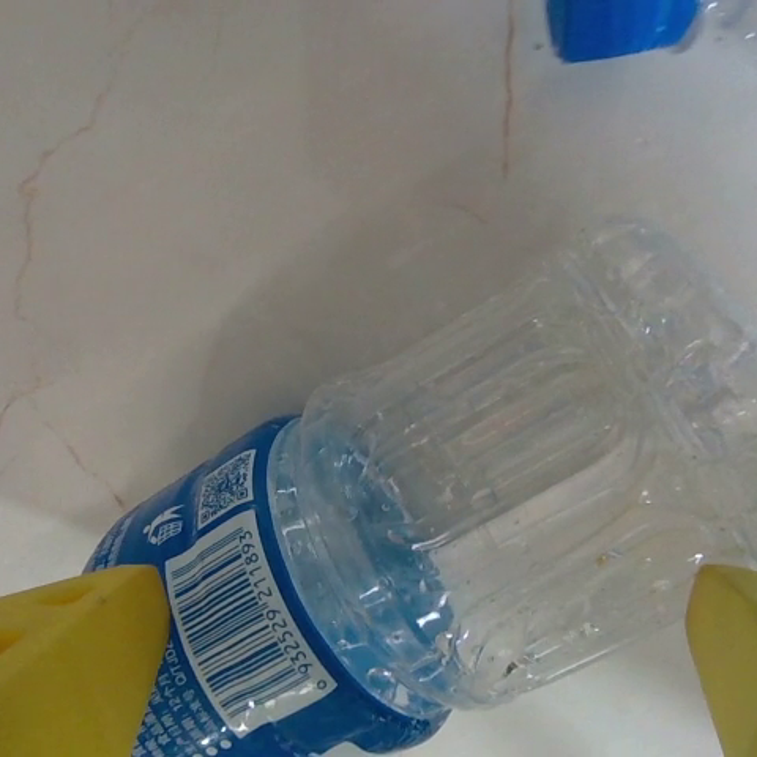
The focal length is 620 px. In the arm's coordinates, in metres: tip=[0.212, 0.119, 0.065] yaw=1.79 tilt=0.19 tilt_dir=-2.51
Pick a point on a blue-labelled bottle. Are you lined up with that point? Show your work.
Blue-labelled bottle: at (549, 489)
Where the gripper would land: (442, 479)
Gap right in the picture ≈ 0.025 m
Gap up in the picture ≈ -0.004 m
Picture right, in the arm's axes = (cos(yaw), sin(yaw)) = (cos(1.79), sin(1.79)) = (-0.217, 0.976)
Picture up, in the arm's axes = (-sin(yaw), cos(yaw)) = (-0.976, -0.217)
Move = gap right * picture right + gap up * picture up = 0.025 * (-0.217, 0.976) + (-0.004) * (-0.976, -0.217) = (-0.002, 0.025) m
Target = tip + move = (0.212, 0.119) + (-0.002, 0.025) = (0.210, 0.144) m
Length of the move = sqrt((-0.002)^2 + 0.025^2) = 0.025 m
Lined up (within 0.02 m)? 0.025 >= 0.02, so no
